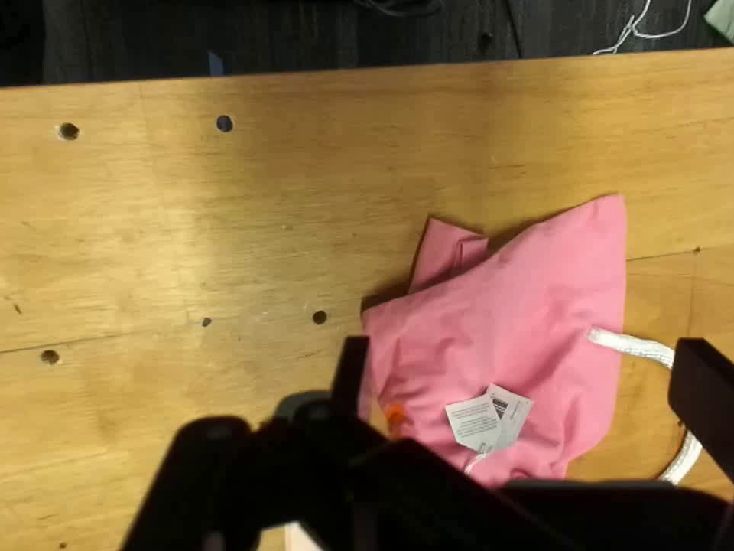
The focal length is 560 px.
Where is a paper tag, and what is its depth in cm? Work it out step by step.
Position in the image: (474, 422)
Edge pixels: (467, 400), (486, 452)
Apparent size = √((486 - 467)² + (452 - 400)²) = 55 px
True size ≈ 3.5 cm
Depth = focal length × true size / apparent size = 560 × 3.5 / 55 = 35.6 cm
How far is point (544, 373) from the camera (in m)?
0.400
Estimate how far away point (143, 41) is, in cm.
102.1
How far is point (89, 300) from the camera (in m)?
0.331
